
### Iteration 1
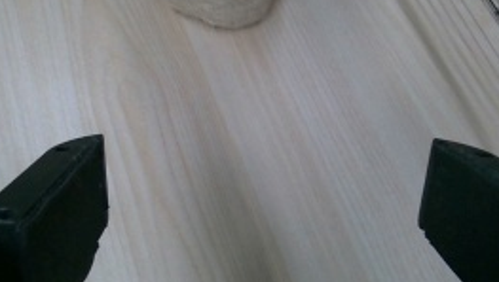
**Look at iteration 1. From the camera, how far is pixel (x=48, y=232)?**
6.8 cm.


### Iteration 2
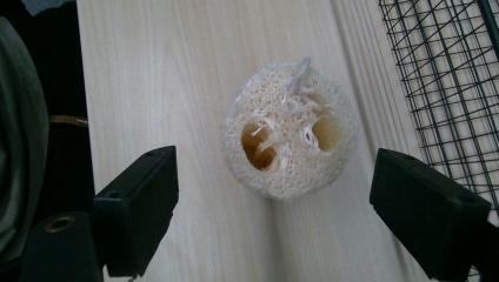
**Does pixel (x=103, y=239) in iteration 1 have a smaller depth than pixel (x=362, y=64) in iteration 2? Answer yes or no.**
Yes.


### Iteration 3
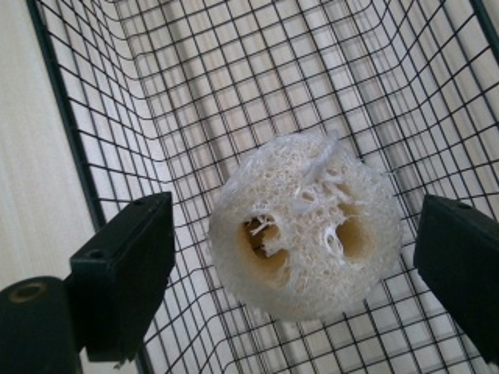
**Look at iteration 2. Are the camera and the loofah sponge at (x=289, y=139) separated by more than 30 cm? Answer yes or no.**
No.

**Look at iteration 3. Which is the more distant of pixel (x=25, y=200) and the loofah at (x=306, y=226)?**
Pixel (x=25, y=200).

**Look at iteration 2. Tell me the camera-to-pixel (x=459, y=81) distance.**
19.6 cm.

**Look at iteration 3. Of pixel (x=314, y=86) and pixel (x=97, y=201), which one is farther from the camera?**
Pixel (x=314, y=86).

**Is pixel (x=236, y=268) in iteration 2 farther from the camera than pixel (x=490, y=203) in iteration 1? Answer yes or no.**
Yes.

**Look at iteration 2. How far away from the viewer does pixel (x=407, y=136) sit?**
19.1 cm.

